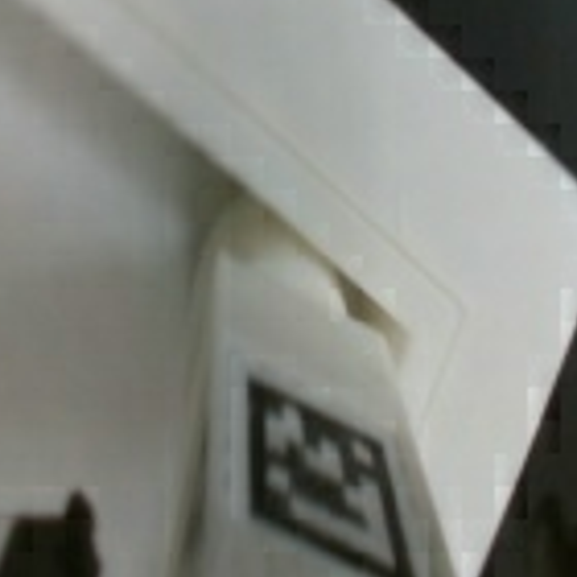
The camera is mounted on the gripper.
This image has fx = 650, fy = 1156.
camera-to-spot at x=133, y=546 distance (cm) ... 15.6
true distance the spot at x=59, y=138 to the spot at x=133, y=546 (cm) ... 5.7
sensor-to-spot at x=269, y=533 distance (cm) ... 7.0
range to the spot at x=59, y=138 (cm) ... 13.5
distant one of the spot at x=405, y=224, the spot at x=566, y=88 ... spot at x=566, y=88
